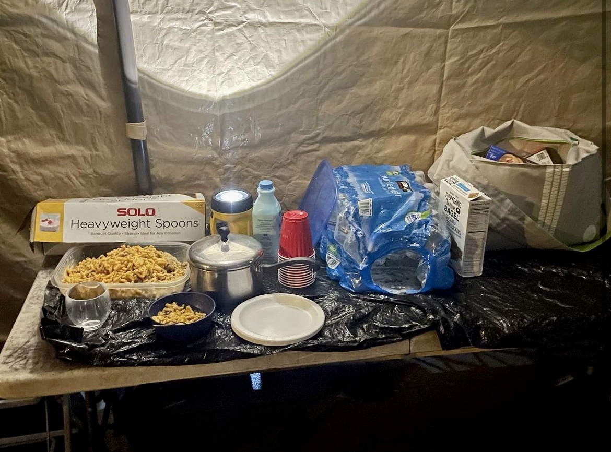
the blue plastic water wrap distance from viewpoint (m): 2.1
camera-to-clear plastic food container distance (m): 2.1
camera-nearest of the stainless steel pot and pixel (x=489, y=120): stainless steel pot
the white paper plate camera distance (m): 2.0
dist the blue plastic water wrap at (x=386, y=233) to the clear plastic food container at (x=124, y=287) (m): 0.7
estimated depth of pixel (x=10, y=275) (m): 2.3
